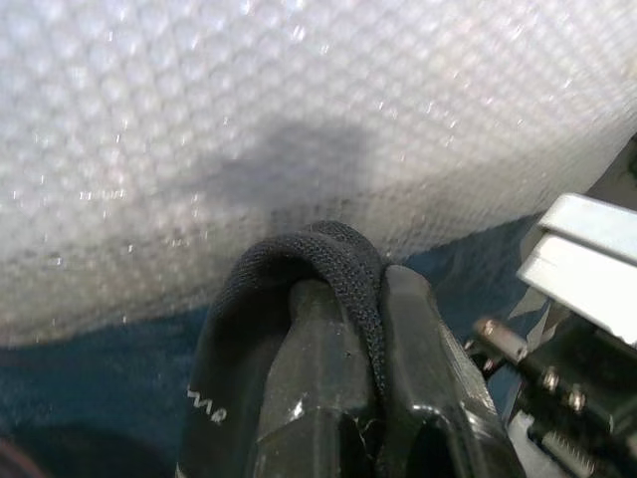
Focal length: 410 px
In camera coordinates, the spot at pixel (73, 167) has a depth of 13.6 centimetres.
Seen from the camera, the spot at pixel (258, 40) lies at a depth of 12.9 centimetres.
The spot at pixel (68, 44) sits 11.2 centimetres from the camera.
